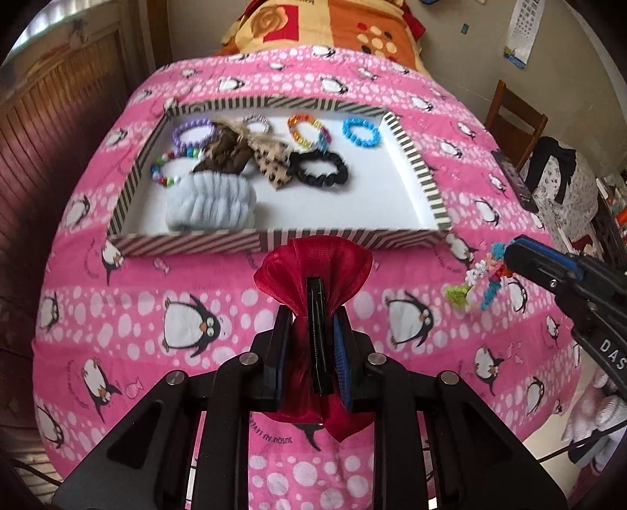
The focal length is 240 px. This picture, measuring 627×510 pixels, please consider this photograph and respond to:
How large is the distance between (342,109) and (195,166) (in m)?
0.22

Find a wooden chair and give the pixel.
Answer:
(512, 121)

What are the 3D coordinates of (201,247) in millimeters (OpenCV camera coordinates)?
(-92, -8, 191)

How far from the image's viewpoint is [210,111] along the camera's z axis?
0.28 metres

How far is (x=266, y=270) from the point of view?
12.0 cm

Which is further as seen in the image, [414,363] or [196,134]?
[196,134]

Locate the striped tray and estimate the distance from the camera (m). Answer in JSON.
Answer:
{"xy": [195, 242], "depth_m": 0.181}

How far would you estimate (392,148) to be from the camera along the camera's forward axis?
304mm

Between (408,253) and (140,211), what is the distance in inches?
11.20

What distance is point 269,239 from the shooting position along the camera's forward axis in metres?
0.19

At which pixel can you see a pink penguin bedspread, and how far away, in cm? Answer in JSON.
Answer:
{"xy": [157, 314], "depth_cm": 17.2}

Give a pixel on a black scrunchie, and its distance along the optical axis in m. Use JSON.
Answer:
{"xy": [319, 167], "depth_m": 0.269}

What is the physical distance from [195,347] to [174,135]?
27.4 centimetres

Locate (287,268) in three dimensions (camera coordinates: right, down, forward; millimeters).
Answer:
(-11, 6, 118)

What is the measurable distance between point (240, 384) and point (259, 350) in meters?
0.02

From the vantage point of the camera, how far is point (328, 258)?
120 millimetres

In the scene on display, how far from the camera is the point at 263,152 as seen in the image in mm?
227

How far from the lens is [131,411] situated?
1.87 inches

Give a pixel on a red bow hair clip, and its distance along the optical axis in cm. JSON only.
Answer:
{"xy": [314, 263], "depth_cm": 11.7}

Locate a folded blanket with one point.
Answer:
(325, 27)

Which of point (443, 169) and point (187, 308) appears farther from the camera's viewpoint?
point (443, 169)

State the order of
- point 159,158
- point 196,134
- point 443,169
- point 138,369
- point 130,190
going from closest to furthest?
point 138,369 < point 130,190 < point 159,158 < point 196,134 < point 443,169

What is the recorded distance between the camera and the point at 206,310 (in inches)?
7.17
